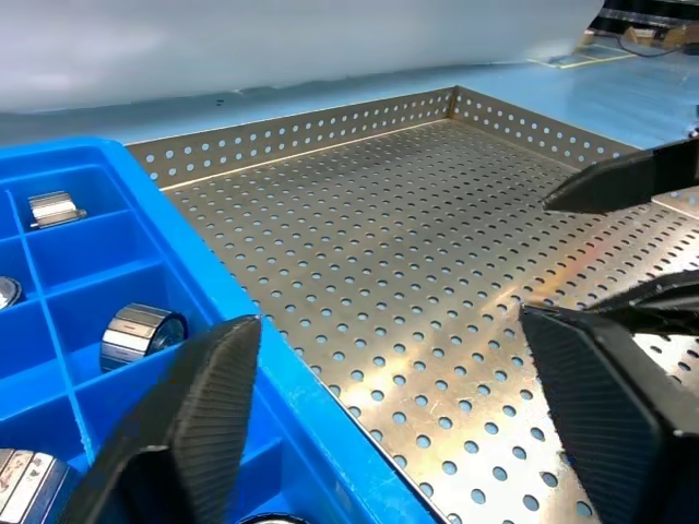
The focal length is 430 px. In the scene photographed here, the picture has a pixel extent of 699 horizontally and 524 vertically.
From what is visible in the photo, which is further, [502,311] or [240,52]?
[240,52]

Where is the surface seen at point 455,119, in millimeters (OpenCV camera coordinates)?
(138, -194, 555)

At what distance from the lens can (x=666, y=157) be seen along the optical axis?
0.601 ft

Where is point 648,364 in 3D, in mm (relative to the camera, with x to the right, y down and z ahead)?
(48, 16, 68)

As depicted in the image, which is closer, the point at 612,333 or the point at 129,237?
the point at 612,333

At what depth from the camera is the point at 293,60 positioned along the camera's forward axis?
1.726 ft

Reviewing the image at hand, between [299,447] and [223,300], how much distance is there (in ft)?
0.20

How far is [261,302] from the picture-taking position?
0.25m

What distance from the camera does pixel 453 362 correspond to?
229 mm

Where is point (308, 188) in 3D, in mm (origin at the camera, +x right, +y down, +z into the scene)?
(-36, -68, 369)

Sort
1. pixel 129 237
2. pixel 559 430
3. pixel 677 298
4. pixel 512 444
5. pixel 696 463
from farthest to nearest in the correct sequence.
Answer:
1. pixel 129 237
2. pixel 512 444
3. pixel 677 298
4. pixel 559 430
5. pixel 696 463

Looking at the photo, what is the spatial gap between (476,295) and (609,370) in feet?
0.69

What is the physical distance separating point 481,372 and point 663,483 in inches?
6.55

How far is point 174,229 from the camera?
0.652 feet

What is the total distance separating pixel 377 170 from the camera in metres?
0.41

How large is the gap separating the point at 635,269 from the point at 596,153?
0.607ft

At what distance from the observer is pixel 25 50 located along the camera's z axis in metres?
0.36

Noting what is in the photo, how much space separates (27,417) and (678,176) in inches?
10.73

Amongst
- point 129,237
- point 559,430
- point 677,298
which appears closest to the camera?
point 559,430

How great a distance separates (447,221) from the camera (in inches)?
13.62

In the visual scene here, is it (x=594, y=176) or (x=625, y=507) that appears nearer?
(x=625, y=507)

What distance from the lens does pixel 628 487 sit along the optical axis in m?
0.07
